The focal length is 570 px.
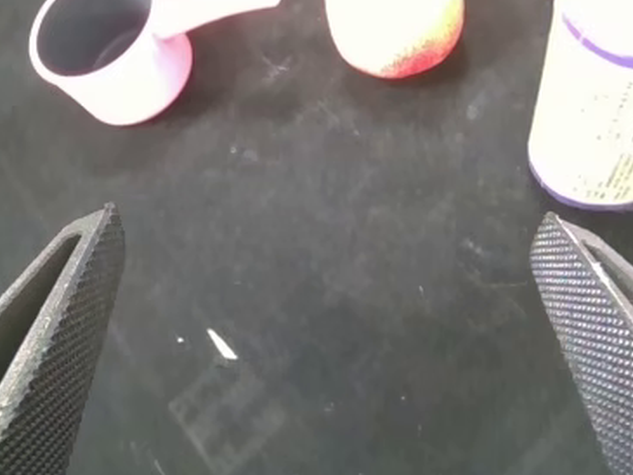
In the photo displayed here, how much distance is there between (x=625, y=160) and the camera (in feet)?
0.729

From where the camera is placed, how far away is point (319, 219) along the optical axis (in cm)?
30.4

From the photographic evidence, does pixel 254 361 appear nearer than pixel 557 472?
No

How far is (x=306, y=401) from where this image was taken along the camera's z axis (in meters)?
0.271

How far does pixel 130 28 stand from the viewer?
1.293 ft

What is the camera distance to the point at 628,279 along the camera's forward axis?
4.11 inches

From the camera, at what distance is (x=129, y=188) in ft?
1.137

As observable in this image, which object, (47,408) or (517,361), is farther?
(517,361)

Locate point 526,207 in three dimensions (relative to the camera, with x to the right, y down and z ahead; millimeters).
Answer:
(101, -14, 278)

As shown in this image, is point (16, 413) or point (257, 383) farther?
point (257, 383)

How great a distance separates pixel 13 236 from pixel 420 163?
263mm

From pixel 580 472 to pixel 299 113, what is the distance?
0.229m

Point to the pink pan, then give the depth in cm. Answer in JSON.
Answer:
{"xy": [110, 44], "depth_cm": 39.5}

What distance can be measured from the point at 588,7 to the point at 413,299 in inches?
5.64

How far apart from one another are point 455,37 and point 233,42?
14.3 centimetres

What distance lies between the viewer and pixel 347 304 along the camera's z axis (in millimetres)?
283

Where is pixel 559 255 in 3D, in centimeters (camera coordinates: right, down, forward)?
(5.1, 0.4, 12.1)

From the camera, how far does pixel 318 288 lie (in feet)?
0.952
